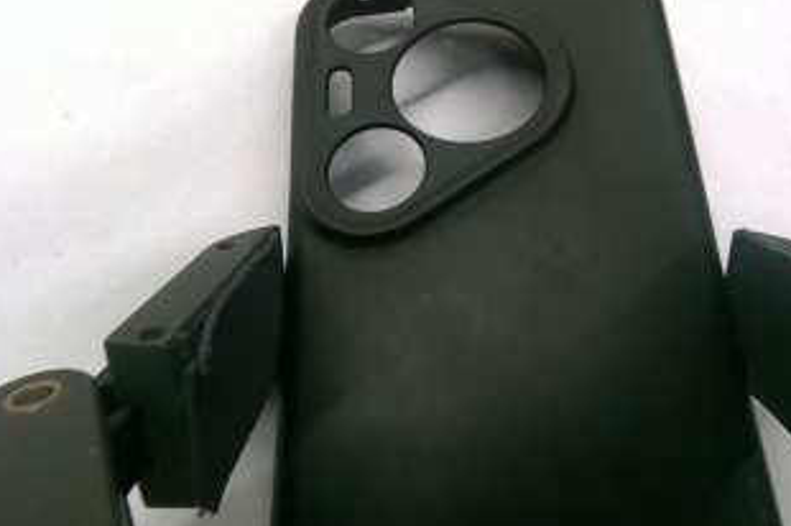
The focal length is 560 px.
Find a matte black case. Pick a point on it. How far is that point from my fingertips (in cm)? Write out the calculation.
Where the fingertips would meet: at (496, 262), depth ≈ 11.2 cm
Matte black case: at (519, 422), depth ≈ 8.2 cm
Ahead = object depth − fingertip depth = 8.2 − 11.2 = -3.0 cm
Right of the fingertips ≈ 0.1 cm
Down from the fingertips ≈ 2.3 cm
Total distance = √(ahead² + right² + down²) = √((-3.0)² + 0.1² + 2.3²) = 3.8 cm
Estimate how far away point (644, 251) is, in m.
0.09
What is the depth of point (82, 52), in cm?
12.5
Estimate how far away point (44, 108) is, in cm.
12.0
